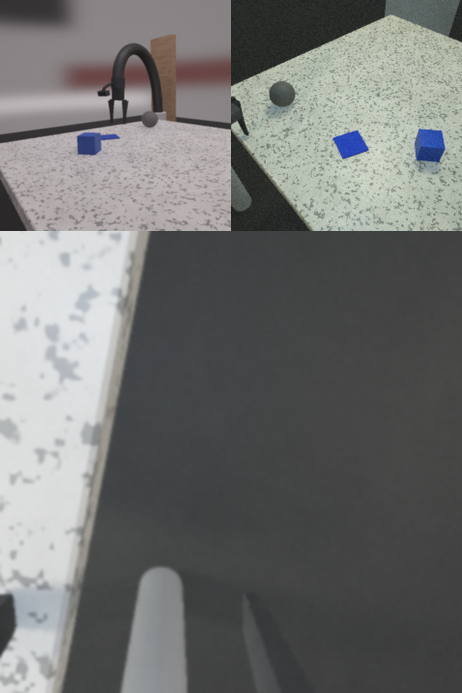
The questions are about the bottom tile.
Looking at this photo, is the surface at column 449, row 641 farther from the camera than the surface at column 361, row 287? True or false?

true

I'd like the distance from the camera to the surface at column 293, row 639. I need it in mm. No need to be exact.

967 millimeters

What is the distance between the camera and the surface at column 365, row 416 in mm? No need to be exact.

911 millimeters

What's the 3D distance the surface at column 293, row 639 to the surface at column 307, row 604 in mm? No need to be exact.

87 millimeters

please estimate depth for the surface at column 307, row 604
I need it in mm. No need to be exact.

958 millimeters

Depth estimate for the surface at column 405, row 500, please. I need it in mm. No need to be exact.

949 millimeters

